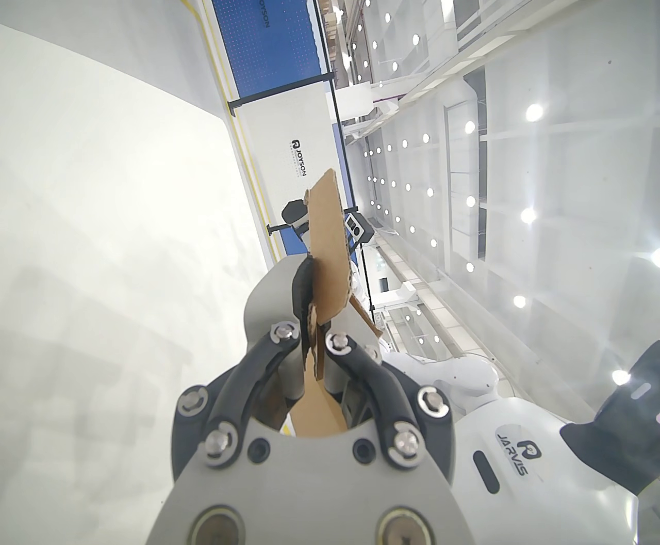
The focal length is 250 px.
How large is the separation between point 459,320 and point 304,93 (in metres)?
5.549

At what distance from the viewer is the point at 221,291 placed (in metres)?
0.459

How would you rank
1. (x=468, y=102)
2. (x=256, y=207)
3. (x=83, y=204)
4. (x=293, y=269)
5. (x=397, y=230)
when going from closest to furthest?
(x=293, y=269), (x=83, y=204), (x=256, y=207), (x=468, y=102), (x=397, y=230)

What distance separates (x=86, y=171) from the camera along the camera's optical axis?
218 millimetres

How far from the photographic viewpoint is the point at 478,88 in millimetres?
4187

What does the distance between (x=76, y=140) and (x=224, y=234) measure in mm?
305

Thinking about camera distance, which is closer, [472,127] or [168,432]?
[168,432]

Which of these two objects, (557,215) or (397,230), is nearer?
(557,215)

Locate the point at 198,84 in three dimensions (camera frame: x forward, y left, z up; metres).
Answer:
(1.964, 0.971, 1.603)

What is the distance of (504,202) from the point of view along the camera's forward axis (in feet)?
13.823

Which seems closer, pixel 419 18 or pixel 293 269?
pixel 293 269

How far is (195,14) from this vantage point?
2111 millimetres

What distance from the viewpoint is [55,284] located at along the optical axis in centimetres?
17.8

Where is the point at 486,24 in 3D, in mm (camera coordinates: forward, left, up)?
(3265, -2536, 3743)

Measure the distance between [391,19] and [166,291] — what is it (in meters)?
7.520

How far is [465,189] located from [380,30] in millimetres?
4351

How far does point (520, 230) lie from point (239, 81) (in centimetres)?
473.6

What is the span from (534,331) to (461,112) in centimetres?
431.5

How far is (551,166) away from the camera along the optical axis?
3286 millimetres

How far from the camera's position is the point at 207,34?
2344 mm

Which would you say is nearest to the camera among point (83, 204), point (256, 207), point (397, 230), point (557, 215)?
point (83, 204)

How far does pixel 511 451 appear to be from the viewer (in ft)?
1.241

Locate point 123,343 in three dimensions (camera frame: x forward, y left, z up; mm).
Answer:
(233, 187, -65)
